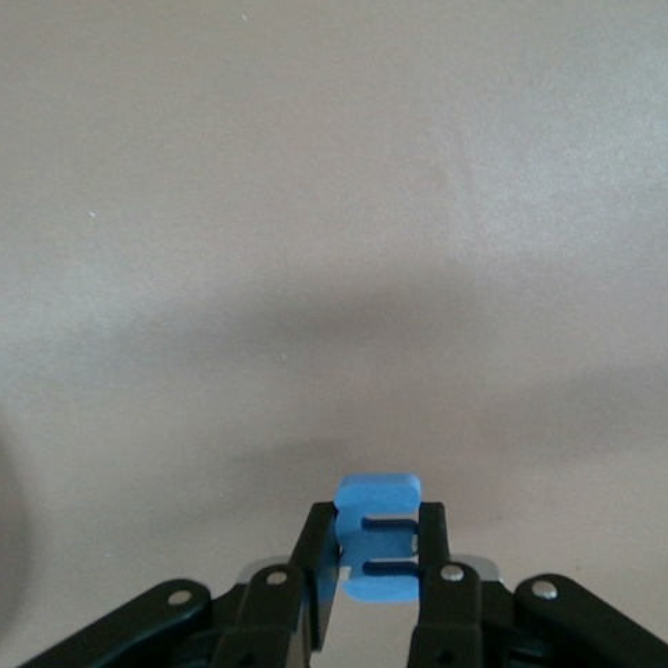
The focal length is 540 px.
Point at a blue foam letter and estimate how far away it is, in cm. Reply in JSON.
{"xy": [377, 554], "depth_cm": 15.1}
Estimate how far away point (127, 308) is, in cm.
23.3
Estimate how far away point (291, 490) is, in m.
0.240
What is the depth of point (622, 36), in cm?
20.1
